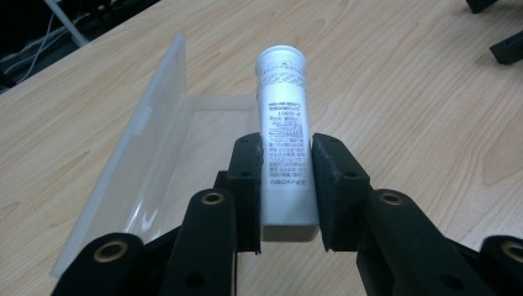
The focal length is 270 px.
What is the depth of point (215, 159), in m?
0.232
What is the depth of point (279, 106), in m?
0.113
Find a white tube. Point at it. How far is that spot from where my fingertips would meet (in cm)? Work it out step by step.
Where the fingertips would meet: at (284, 165), depth ≈ 11.4 cm
White tube: at (289, 206), depth ≈ 9.0 cm
Forward = object depth − fingertip depth = 9.0 − 11.4 = -2.4 cm
Right of the fingertips ≈ 0.0 cm
Down from the fingertips ≈ 1.2 cm
Distance = √(forward² + right² + down²) = √((-2.4)² + 0.0² + 1.2²) = 2.7 cm
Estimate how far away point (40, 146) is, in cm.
27.8
